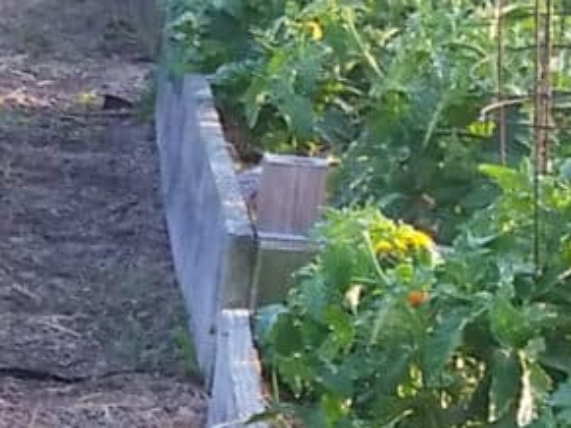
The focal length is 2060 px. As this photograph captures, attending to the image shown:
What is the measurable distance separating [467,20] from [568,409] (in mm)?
2019

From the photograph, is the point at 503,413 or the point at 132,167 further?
the point at 132,167

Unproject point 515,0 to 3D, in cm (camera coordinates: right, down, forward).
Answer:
(57, -53, 528)

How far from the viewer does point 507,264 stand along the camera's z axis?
11.5 ft

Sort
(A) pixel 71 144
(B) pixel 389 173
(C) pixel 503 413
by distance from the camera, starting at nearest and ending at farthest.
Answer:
(C) pixel 503 413 → (B) pixel 389 173 → (A) pixel 71 144

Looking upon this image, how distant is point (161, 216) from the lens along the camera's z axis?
22.0 feet

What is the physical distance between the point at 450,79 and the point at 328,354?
42.0 inches

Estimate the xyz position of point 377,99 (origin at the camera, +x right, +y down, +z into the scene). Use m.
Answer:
(0.21, -0.26, 4.82)

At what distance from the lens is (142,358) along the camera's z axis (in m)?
5.51

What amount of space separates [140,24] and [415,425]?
19.2 ft

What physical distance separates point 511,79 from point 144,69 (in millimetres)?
4233

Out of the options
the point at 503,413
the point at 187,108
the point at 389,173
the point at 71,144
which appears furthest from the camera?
the point at 71,144

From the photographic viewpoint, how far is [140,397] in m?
5.25

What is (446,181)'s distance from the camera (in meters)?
4.57

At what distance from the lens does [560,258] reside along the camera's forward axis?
11.5 feet

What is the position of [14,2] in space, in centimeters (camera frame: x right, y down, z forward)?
(-129, -101, 981)

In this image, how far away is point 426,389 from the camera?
141 inches

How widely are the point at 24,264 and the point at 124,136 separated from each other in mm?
1461

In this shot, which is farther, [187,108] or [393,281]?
[187,108]

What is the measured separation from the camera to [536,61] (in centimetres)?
424

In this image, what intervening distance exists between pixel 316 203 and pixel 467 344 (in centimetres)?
142

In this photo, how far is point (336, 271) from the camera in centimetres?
374

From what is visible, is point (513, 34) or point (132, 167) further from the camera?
point (132, 167)
